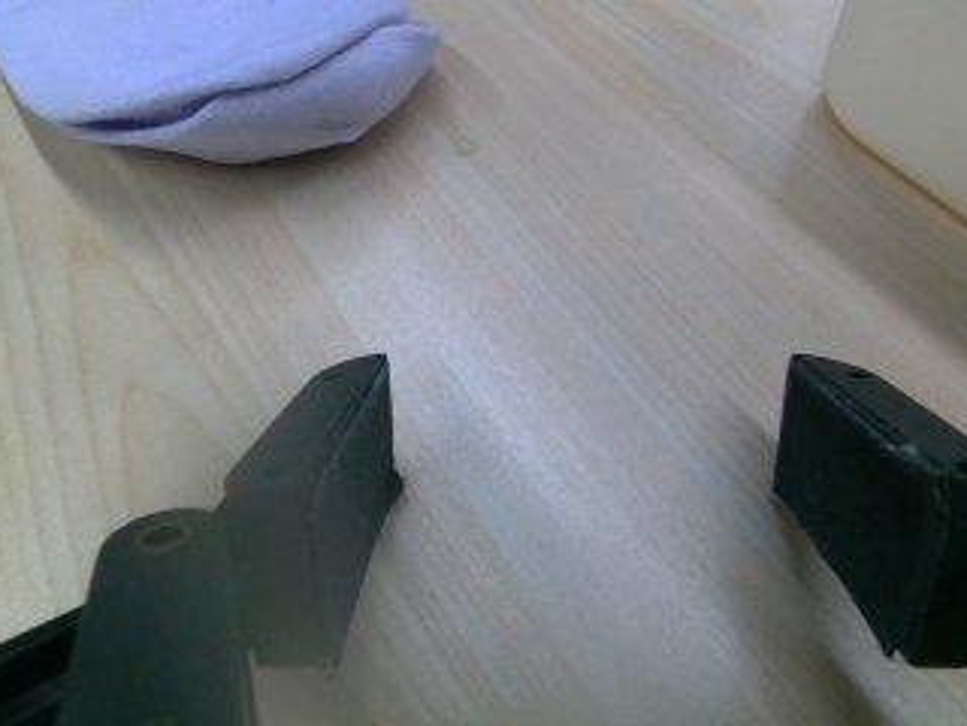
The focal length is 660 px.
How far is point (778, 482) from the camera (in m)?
0.104
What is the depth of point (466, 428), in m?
0.113
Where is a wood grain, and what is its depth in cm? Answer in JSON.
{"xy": [611, 225], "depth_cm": 13.6}
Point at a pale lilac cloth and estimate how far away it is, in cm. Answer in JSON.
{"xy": [234, 83], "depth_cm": 11.9}
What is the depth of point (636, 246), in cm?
13.3
